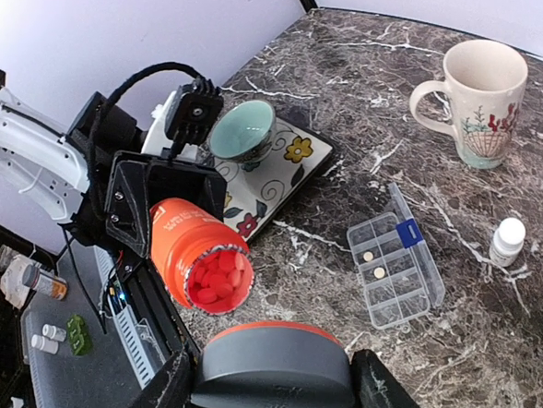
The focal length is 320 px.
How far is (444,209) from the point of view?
34.2 centimetres

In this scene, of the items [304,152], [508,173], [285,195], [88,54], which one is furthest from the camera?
[88,54]

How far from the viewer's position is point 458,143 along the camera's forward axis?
1.114 ft

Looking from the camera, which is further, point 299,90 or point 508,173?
point 299,90

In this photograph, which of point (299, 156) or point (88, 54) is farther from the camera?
point (88, 54)

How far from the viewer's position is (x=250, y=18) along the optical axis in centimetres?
73.1

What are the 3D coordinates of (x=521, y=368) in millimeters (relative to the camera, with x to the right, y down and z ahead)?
(249, 163, 216)

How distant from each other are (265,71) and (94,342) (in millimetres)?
672

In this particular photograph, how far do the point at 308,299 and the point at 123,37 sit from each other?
0.65 metres

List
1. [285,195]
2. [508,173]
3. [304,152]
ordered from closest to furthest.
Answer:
[508,173] < [285,195] < [304,152]

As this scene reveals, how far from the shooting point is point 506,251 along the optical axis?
247mm

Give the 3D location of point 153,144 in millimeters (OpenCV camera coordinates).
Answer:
(-105, -53, 264)

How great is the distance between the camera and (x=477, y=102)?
9.94 inches

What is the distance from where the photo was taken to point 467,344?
0.849ft

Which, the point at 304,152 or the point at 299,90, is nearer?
the point at 304,152

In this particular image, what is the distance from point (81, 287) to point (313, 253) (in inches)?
20.75

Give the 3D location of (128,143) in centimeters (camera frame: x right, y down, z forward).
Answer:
(-15.0, -6.3, 30.5)

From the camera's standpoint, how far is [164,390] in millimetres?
68

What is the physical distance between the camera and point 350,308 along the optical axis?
1.116 feet

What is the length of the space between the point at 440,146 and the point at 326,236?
0.20 meters

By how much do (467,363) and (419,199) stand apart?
203mm

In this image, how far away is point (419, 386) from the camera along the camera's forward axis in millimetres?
261

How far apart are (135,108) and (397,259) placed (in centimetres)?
64.3
